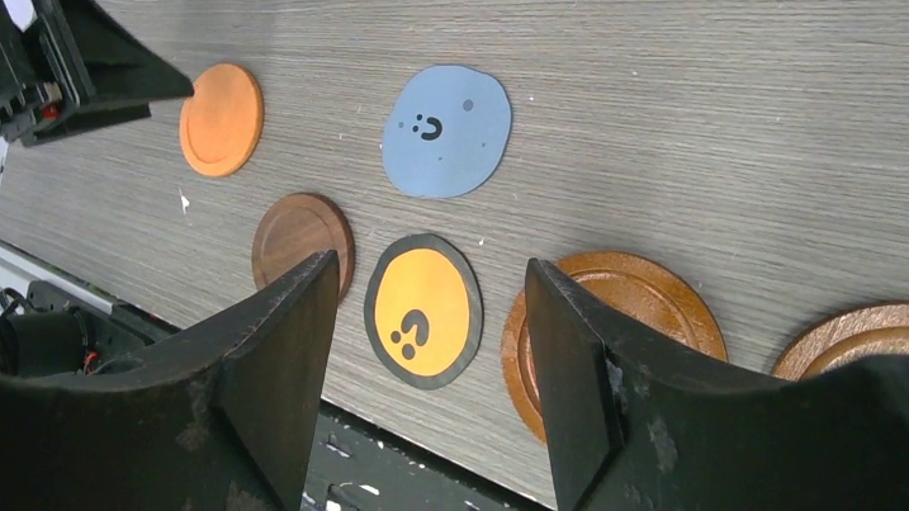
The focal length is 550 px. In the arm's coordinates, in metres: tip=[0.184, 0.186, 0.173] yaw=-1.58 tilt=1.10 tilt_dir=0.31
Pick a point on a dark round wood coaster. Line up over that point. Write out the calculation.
Dark round wood coaster: pixel (302, 228)
Spot straight below the gripper: (587, 275)
Gap right in the image ≈ -0.191 m
Gap up in the image ≈ 0.031 m
Image right, in the arm's axes = (cos(yaw), sin(yaw)) = (cos(-1.58), sin(-1.58)) = (-0.009, -1.000)
Image up, in the arm's axes = (-sin(yaw), cos(yaw)) = (1.000, -0.009)
Move = gap right · image right + gap up · image up = -0.191 · (-0.009, -1.000) + 0.031 · (1.000, -0.009) = (0.033, 0.191) m
Goal = tip + move = (0.184, 0.186) + (0.033, 0.191) = (0.217, 0.377) m
Distance to move = √(0.033² + 0.191²) = 0.194 m
Already lined up (within 0.02 m)? 0.194 ≥ 0.02, so no
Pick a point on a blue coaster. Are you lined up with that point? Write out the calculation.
Blue coaster: pixel (451, 117)
Spot straight below the gripper: (587, 275)
Gap right in the image ≈ -0.077 m
Gap up in the image ≈ 0.094 m
Image right, in the arm's axes = (cos(yaw), sin(yaw)) = (cos(-1.58), sin(-1.58)) = (-0.009, -1.000)
Image up, in the arm's axes = (-sin(yaw), cos(yaw)) = (1.000, -0.009)
Move = gap right · image right + gap up · image up = -0.077 · (-0.009, -1.000) + 0.094 · (1.000, -0.009) = (0.095, 0.076) m
Goal = tip + move = (0.184, 0.186) + (0.095, 0.076) = (0.279, 0.262) m
Distance to move = √(0.095² + 0.076²) = 0.122 m
Lined up (within 0.02 m)? 0.122 ≥ 0.02, so no
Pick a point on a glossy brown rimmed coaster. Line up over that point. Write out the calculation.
Glossy brown rimmed coaster: pixel (903, 327)
Spot straight below the gripper: (587, 275)
Gap right in the image ≈ 0.127 m
Gap up in the image ≈ -0.020 m
Image right, in the arm's axes = (cos(yaw), sin(yaw)) = (cos(-1.58), sin(-1.58)) = (-0.009, -1.000)
Image up, in the arm's axes = (-sin(yaw), cos(yaw)) = (1.000, -0.009)
Move = gap right · image right + gap up · image up = 0.127 · (-0.009, -1.000) + (-0.020) · (1.000, -0.009) = (-0.021, -0.127) m
Goal = tip + move = (0.184, 0.186) + (-0.021, -0.127) = (0.163, 0.059) m
Distance to move = √((-0.021)² + (-0.127)²) = 0.129 m
Already lined up (within 0.02 m)? 0.129 ≥ 0.02, so no
